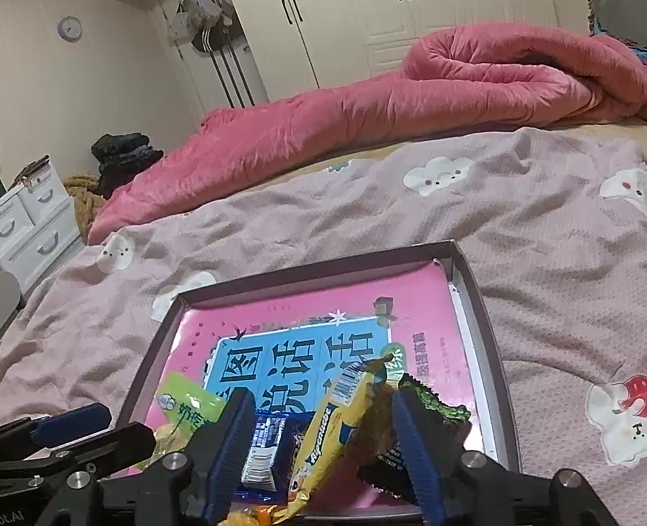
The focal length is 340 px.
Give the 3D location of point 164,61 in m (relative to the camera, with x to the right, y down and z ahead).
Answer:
(-1.538, -2.038, 2.657)

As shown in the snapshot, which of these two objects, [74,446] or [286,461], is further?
[286,461]

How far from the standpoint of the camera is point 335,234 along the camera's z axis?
0.389 meters

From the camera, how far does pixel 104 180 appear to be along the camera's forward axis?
65.20 inches

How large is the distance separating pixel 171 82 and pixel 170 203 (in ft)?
9.615

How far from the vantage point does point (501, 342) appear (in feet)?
0.746

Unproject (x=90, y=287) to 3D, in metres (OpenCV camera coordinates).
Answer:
(-0.426, 0.030, 0.516)

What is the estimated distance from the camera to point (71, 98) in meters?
1.625

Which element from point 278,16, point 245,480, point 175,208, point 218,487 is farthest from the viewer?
point 278,16

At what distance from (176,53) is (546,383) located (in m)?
3.692

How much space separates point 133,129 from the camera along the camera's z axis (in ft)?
7.444

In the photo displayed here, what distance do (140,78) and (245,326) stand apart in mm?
3027

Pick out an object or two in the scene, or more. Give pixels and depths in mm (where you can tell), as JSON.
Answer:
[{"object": "dark packet", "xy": [439, 410]}, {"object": "yellow pack", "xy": [330, 434], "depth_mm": 161}]

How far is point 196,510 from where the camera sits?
0.057m

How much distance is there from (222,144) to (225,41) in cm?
266.7

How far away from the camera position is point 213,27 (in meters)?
2.527

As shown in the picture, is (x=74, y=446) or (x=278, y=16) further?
(x=278, y=16)

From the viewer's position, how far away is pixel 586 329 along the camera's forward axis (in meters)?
0.201
